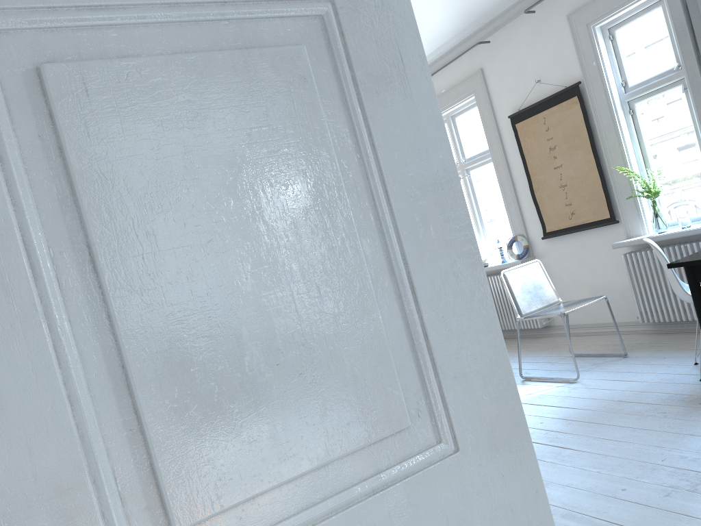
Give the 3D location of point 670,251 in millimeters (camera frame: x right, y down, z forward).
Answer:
(2258, -158, 4283)

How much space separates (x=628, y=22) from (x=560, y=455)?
127 inches

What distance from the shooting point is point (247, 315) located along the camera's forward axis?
2.21ft

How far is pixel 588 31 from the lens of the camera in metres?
4.54

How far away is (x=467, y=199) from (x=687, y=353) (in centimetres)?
286

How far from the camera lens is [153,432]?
0.61 m

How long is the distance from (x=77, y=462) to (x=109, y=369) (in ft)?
0.30

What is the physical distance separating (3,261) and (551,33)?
5052 mm

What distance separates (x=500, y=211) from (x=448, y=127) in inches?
41.6

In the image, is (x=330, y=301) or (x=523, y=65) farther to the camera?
(x=523, y=65)

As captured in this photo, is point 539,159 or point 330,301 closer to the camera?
point 330,301

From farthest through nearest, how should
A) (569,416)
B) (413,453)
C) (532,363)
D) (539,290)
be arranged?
(532,363) → (539,290) → (569,416) → (413,453)

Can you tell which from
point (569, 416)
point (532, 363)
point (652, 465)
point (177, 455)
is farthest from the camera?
point (532, 363)

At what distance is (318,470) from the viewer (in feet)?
2.30

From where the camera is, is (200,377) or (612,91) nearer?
(200,377)

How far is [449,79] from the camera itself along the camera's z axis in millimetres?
5939

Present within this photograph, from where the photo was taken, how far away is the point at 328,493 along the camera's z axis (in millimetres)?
705

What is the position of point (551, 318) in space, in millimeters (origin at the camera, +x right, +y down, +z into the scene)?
(1849, 411, 5586)

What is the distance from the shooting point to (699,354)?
11.9 ft

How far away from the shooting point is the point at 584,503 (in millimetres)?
2379

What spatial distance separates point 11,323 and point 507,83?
5.35 m

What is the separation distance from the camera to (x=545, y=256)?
5.46m

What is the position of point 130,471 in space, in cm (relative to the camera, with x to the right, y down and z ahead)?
(-22, 20, 61)
